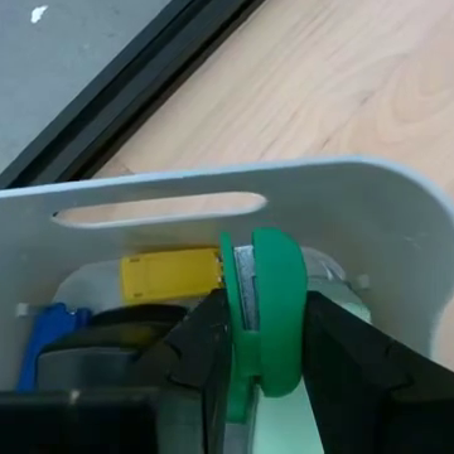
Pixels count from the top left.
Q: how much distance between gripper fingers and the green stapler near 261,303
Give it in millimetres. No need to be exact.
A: The gap is 17 millimetres.
